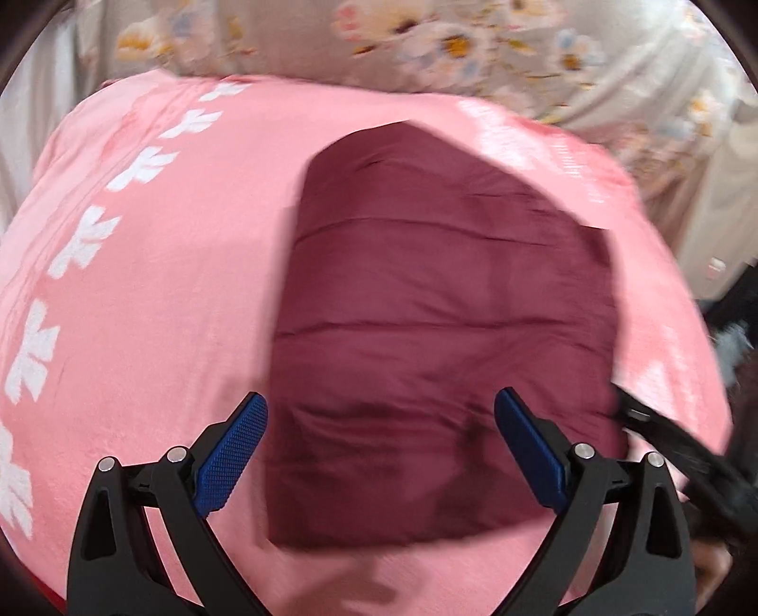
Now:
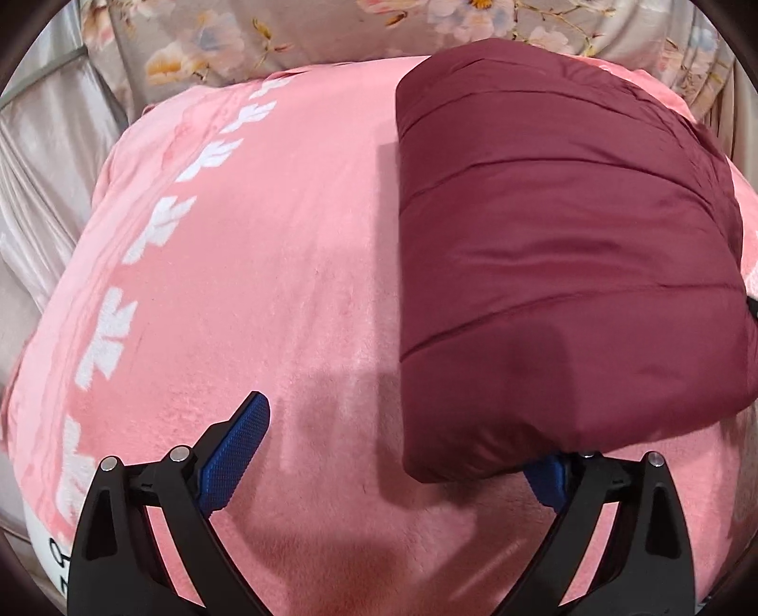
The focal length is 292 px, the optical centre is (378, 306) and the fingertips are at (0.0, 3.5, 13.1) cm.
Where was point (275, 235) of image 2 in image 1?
[181, 294]
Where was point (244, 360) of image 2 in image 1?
[149, 419]
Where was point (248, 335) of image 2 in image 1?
[151, 397]
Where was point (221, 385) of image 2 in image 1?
[131, 437]
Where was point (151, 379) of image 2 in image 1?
[73, 413]
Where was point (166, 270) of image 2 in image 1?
[86, 299]
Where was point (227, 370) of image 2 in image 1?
[135, 425]
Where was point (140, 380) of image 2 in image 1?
[64, 411]
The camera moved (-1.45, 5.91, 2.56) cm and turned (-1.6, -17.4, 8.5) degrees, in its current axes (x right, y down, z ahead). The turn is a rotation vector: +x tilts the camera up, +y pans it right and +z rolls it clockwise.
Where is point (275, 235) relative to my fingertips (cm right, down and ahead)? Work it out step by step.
Same point in image 1: (181, 294)
Lens distortion: too large to triangulate
Depth by eye: about 20.8 cm
Right of the camera: about -7.9 cm
Down from the camera: about -5.4 cm
Offset = (right, down, depth) - fingertips = (-7.9, -5.4, 20.8) - (0.0, 3.5, 13.1) = (-7.9, -8.9, 7.7) cm
Would the fingertips close on that exact spot? no
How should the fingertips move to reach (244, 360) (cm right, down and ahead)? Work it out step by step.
Same point in image 1: (149, 419)
Lens distortion: too large to triangulate
Depth by eye: about 15.5 cm
Right of the camera: about -7.8 cm
Down from the camera: about 3.1 cm
Offset = (right, down, depth) - fingertips = (-7.8, 3.1, 15.5) - (0.0, 3.5, 13.1) = (-7.8, -0.4, 2.4) cm
Would the fingertips close on that exact spot? no
